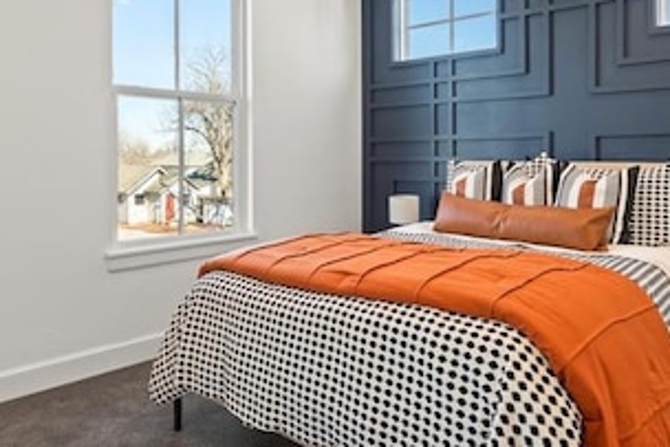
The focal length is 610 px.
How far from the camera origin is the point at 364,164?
491 centimetres

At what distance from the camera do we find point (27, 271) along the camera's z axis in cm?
318

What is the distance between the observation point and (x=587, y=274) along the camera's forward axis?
2.01 meters

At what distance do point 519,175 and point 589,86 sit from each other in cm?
70

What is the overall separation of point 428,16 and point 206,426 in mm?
3251

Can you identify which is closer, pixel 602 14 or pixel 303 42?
pixel 602 14

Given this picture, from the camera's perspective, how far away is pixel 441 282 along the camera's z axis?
1.82 m

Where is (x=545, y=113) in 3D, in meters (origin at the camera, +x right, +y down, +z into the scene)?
(1.36, -0.71, 3.76)

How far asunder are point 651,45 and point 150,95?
2.92 m

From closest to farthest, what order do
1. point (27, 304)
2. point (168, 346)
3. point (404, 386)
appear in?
point (404, 386), point (168, 346), point (27, 304)

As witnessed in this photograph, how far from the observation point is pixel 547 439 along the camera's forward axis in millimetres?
1445

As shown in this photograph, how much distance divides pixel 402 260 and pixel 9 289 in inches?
80.4

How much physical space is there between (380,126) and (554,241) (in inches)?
86.1

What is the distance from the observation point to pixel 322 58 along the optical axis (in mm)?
4523

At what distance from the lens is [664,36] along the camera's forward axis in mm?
3221

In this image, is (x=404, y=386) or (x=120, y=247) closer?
(x=404, y=386)

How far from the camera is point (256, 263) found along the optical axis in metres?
2.41

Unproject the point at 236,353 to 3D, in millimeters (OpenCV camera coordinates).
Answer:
(-342, 457, 2264)

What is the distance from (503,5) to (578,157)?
1.15 meters

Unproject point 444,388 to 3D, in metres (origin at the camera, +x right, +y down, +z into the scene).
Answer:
(0.29, 0.43, 1.62)

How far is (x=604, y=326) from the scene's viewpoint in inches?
67.5

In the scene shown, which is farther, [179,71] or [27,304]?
[179,71]

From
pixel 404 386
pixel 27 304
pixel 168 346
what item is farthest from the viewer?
pixel 27 304
